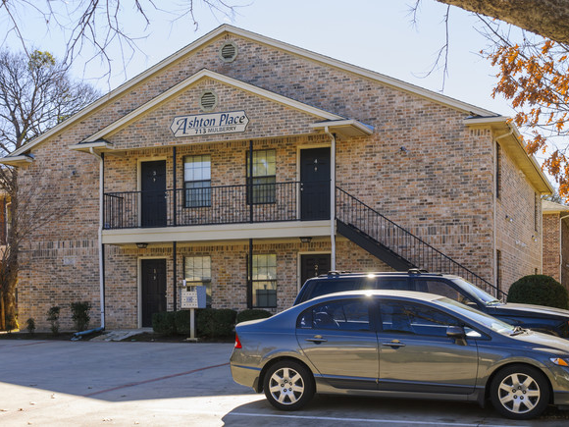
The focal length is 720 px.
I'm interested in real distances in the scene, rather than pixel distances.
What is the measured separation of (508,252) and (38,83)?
2221 cm

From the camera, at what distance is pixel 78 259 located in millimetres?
22415

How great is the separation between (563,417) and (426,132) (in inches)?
472

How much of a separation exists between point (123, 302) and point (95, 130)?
5.62 metres

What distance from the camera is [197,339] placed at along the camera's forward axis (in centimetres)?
1897

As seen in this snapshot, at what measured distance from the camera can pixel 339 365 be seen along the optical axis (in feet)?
27.8

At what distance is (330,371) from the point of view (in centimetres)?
851

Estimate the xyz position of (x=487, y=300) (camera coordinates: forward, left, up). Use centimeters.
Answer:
(1103, -312, -135)

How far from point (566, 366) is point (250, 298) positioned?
41.2 feet

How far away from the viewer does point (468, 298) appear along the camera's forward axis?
10.7 metres

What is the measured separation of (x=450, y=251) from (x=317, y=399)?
10174 millimetres

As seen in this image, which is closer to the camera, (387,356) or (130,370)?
(387,356)

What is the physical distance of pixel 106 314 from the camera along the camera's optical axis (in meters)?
22.0

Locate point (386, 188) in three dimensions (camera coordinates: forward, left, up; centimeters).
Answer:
(1936, -275, 66)

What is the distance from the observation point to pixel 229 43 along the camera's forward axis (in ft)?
72.0

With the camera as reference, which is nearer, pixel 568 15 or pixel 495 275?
pixel 568 15

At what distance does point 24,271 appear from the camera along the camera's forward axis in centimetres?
2320

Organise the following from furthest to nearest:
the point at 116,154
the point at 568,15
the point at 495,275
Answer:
the point at 116,154 → the point at 495,275 → the point at 568,15

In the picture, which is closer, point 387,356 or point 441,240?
point 387,356

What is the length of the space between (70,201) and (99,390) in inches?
507

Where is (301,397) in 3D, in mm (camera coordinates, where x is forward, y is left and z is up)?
(8601, -206, -2204)

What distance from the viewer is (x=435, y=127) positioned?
747 inches

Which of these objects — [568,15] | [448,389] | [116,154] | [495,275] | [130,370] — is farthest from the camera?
[116,154]
